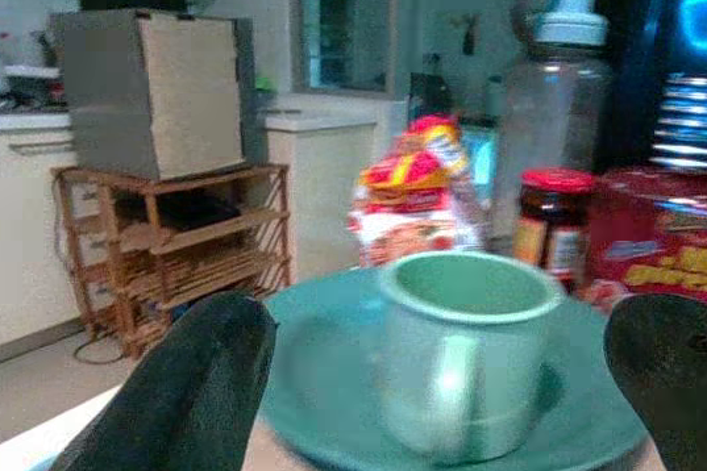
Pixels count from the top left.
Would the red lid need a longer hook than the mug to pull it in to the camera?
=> yes
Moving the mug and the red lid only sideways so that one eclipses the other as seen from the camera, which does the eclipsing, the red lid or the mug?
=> the mug
